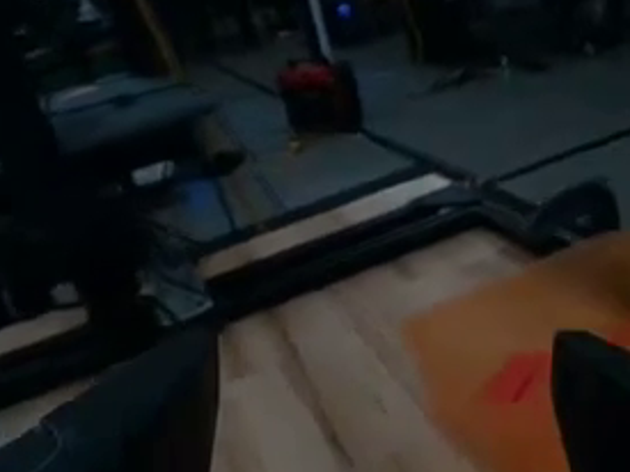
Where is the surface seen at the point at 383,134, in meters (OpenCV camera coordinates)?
(0.359, -0.535, 3.892)

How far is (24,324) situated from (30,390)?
0.478 feet

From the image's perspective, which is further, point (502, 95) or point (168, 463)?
point (502, 95)

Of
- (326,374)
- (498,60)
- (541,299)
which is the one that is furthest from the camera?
(498,60)

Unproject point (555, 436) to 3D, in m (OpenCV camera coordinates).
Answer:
(0.132, 0.110, 0.406)

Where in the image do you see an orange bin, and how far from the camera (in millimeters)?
[498, 324], 511 millimeters

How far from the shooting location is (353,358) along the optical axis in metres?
0.588

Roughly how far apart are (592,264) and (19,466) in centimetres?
51.6

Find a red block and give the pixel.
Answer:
(512, 383)

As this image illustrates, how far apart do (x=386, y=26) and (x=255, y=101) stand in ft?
3.446

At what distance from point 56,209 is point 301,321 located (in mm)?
228

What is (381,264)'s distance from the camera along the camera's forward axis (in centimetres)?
72.1

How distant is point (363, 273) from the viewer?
28.18 inches

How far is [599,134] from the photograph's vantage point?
317.5 centimetres

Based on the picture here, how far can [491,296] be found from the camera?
0.508 m

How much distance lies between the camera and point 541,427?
0.403 meters

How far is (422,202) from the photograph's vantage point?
2.628 ft

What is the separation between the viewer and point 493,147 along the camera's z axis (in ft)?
10.870

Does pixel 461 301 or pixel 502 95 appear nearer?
pixel 461 301
